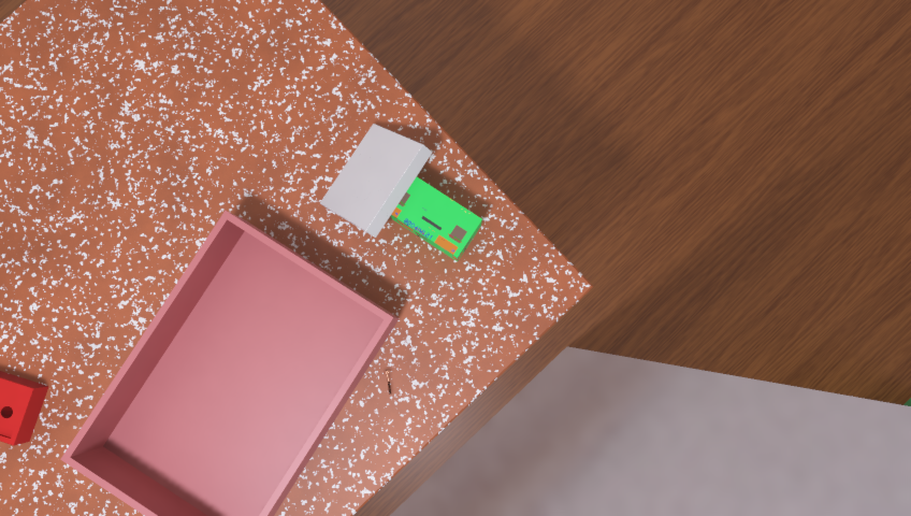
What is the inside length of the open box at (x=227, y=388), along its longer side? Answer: 0.269 m.
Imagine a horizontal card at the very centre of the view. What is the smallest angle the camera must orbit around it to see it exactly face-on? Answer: 5 degrees.
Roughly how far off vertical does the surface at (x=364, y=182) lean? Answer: 49 degrees.
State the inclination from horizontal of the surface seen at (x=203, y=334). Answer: 0 degrees.
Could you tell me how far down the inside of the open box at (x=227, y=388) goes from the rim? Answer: 0.070 m.
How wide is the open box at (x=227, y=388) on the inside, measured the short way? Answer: 0.182 m.
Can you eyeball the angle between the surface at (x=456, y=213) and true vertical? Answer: 90 degrees.
